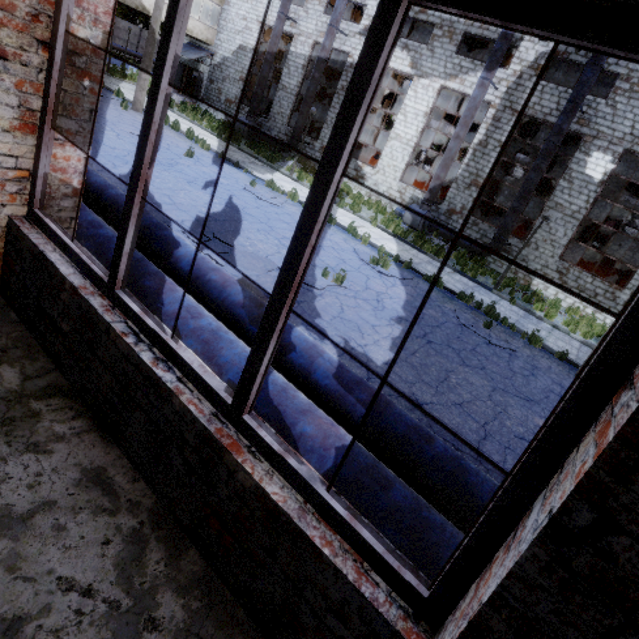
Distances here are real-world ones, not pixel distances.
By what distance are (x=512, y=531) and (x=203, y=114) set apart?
3145cm

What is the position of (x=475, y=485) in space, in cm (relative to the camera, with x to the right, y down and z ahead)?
(134, 141, 361)

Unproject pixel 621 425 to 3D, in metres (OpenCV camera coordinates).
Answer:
(0.72, 0.25, 0.96)

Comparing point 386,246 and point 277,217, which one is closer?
point 277,217

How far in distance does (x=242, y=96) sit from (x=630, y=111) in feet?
74.8

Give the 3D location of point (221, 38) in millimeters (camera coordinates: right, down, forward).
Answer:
(-6732, -19496, 28070)

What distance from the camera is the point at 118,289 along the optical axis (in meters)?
2.87

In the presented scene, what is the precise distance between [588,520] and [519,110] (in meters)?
21.2

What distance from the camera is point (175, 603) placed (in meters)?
2.23

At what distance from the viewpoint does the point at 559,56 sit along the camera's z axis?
16342mm

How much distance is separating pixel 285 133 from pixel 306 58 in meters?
4.58

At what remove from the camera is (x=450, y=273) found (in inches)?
608

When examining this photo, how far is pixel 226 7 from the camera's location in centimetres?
2734

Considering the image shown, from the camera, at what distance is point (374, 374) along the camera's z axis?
7133mm

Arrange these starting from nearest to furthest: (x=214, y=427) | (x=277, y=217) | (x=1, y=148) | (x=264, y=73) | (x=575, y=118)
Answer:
(x=214, y=427), (x=1, y=148), (x=277, y=217), (x=575, y=118), (x=264, y=73)

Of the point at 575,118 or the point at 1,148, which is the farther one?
the point at 575,118

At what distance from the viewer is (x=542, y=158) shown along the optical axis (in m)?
16.4

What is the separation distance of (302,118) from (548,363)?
1954cm

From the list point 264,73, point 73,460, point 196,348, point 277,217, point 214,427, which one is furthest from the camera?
point 264,73

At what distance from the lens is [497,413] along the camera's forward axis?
747 centimetres

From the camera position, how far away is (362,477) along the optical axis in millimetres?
3252

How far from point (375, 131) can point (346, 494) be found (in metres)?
43.5

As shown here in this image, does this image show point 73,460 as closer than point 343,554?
No
